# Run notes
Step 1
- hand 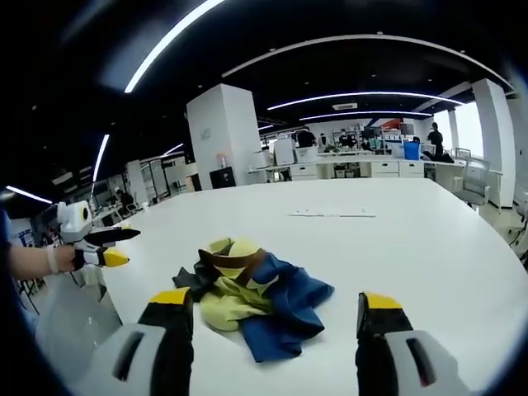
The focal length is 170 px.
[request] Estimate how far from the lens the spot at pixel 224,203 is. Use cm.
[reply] roughly 92.2 centimetres
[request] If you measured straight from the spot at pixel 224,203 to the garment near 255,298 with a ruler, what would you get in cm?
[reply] roughly 75.3 centimetres
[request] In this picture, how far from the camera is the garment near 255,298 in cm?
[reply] roughly 22.6 centimetres
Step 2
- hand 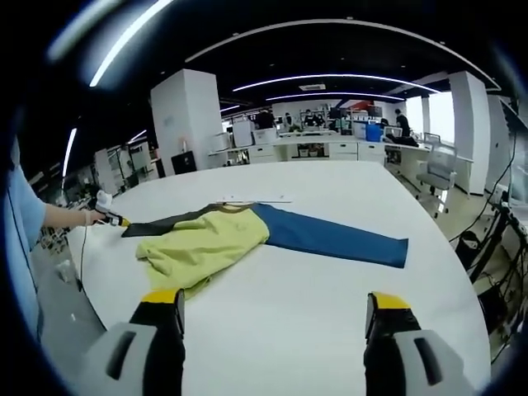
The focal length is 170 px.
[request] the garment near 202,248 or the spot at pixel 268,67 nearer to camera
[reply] the garment near 202,248
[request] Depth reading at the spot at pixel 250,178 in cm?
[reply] roughly 88.0 centimetres
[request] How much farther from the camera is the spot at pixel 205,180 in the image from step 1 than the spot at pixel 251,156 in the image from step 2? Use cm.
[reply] 68.6 centimetres
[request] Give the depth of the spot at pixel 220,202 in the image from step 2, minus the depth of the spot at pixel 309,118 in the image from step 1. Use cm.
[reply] -492.4 centimetres
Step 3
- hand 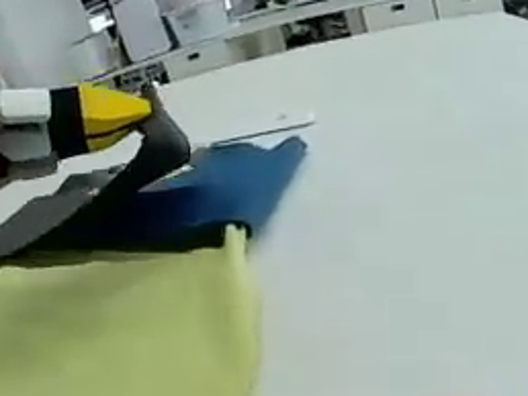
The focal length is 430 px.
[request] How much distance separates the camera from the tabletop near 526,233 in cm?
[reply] roughly 19.9 centimetres
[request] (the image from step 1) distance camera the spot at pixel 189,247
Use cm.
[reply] roughly 48.3 centimetres
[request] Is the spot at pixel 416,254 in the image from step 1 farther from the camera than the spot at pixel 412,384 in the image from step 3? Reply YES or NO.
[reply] YES
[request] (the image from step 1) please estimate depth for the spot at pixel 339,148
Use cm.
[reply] roughly 477.8 centimetres
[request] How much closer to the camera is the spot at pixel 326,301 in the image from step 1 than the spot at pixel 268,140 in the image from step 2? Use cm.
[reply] 211.1 centimetres
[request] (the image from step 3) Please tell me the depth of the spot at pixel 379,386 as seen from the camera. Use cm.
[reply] roughly 14.9 centimetres
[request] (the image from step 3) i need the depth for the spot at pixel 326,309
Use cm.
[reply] roughly 19.7 centimetres
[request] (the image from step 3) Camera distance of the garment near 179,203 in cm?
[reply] roughly 33.4 centimetres
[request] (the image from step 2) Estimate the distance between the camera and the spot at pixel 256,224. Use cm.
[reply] roughly 44.7 centimetres
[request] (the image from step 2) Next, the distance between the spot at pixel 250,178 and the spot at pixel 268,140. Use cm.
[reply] roughly 168.3 centimetres
